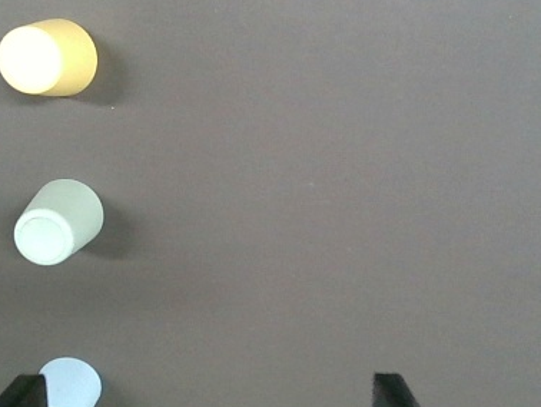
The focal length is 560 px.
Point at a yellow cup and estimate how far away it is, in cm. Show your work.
Pixel: (49, 56)
Endpoints: (47, 20), (47, 95)
Size in pixels = 95 - 20 = 75 px
True size ≈ 6.6 cm
Distance from the camera = focal length × true size / size in pixels = 560 × 6.6 / 75 = 49.3 cm
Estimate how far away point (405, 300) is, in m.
0.638
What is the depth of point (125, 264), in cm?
61.7
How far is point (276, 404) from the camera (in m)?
0.672
